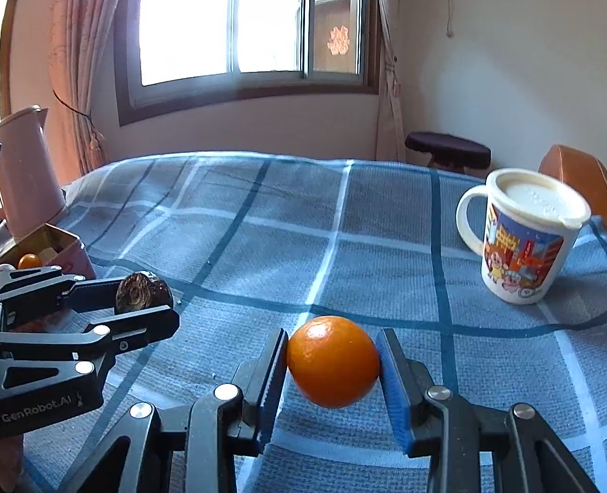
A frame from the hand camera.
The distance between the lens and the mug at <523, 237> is 7 inches.
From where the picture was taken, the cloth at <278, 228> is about 12 inches away.
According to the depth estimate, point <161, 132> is 44 inches from the camera.
